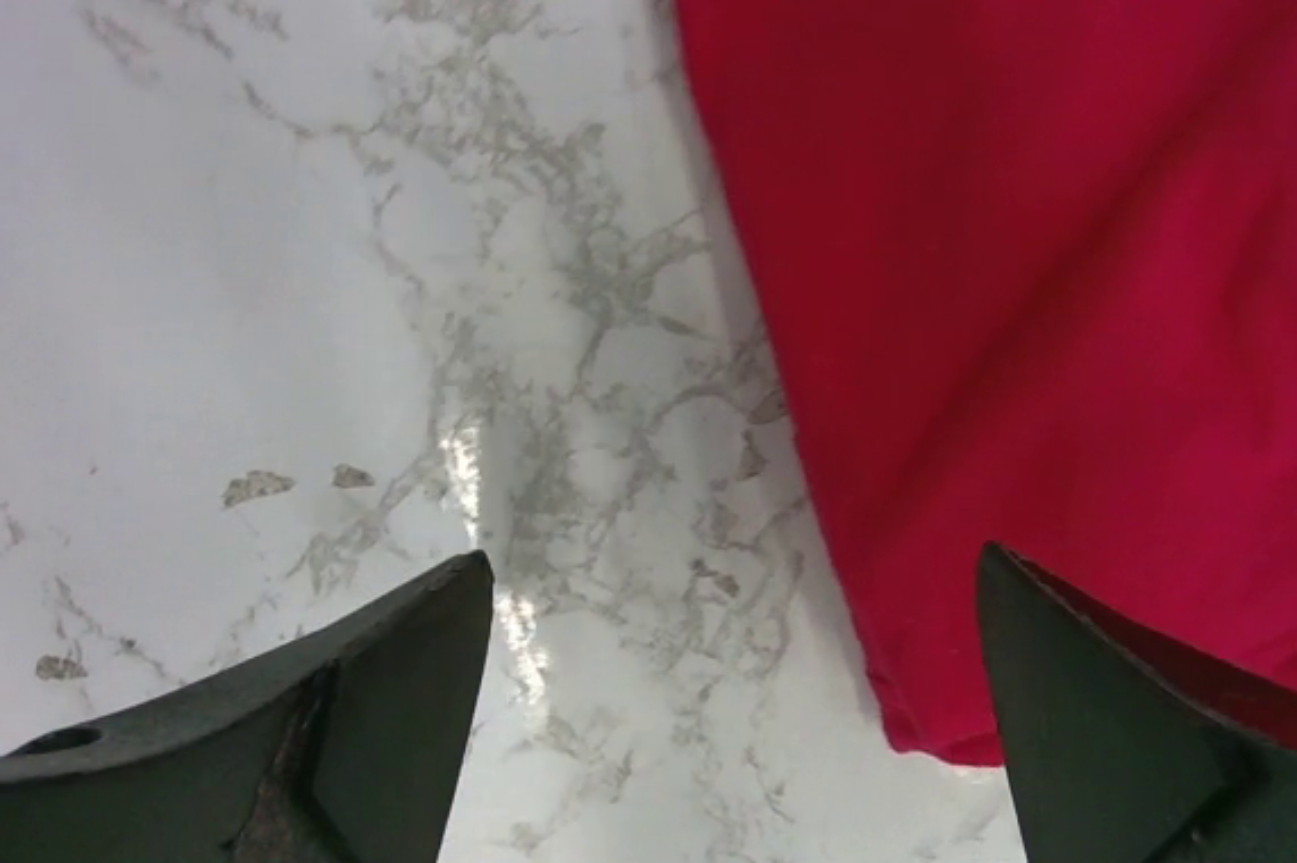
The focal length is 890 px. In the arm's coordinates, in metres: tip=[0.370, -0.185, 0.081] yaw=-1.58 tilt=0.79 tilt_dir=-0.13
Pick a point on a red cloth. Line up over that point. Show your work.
Red cloth: pixel (1093, 187)
Spot straight below the gripper: (701, 515)
Offset right in the picture ≈ 0.080 m
Offset up in the picture ≈ 0.071 m
Picture right, in the arm's axes = (cos(yaw), sin(yaw)) = (cos(-1.58), sin(-1.58)) = (-0.009, -1.000)
Picture up, in the arm's axes = (-sin(yaw), cos(yaw)) = (1.000, -0.009)
Move = offset right · picture right + offset up · picture up = 0.080 · (-0.009, -1.000) + 0.071 · (1.000, -0.009) = (0.070, -0.081) m
New position = tip + move = (0.370, -0.185) + (0.070, -0.081) = (0.440, -0.266) m
Distance to move = √(0.070² + (-0.081)²) = 0.107 m
Lined up to begin with (within 0.02 m)? 0.107 ≥ 0.02, so no
